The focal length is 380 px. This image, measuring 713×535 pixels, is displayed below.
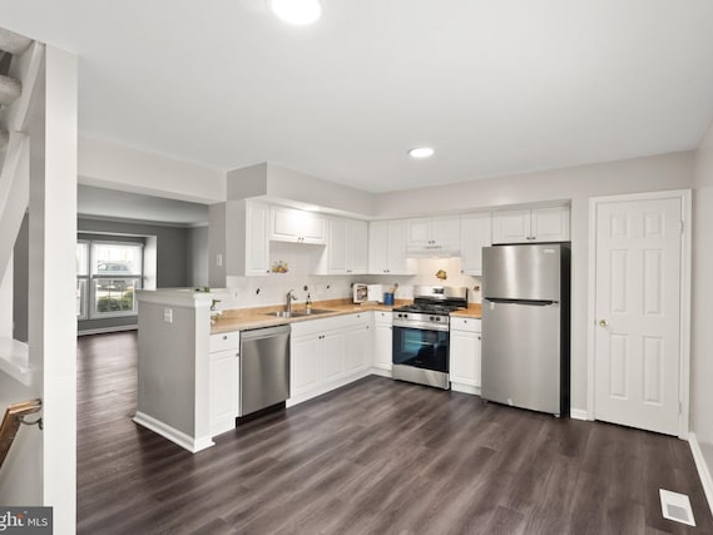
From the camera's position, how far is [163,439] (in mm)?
3248

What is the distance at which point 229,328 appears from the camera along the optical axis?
3.33 meters

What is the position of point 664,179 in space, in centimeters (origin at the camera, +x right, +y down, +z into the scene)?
(266, -75, 323)

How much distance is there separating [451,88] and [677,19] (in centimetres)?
97

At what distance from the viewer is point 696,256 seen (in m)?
2.97

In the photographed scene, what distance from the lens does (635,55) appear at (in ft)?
5.77

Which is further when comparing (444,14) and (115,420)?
(115,420)

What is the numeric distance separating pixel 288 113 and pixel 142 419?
9.94ft

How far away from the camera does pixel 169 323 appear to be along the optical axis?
333 centimetres

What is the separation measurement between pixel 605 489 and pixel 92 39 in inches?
148

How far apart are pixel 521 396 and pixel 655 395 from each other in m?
1.11

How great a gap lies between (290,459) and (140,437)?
1.37 m

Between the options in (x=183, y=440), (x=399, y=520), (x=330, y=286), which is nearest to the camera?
(x=399, y=520)

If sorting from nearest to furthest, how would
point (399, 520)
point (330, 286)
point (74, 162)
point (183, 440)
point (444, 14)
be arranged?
point (444, 14) < point (74, 162) < point (399, 520) < point (183, 440) < point (330, 286)

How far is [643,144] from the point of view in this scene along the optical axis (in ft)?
9.84

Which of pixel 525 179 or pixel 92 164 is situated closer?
pixel 92 164

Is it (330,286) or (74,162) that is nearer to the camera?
(74,162)

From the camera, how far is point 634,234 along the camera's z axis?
132 inches

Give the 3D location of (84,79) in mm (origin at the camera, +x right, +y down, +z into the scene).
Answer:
(-1449, -1003, 2089)

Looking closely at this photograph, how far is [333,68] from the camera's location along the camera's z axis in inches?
75.7

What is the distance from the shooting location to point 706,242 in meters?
2.60

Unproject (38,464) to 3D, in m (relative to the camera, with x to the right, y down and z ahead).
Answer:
(-1.41, 0.87, 1.74)

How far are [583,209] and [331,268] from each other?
9.38 feet
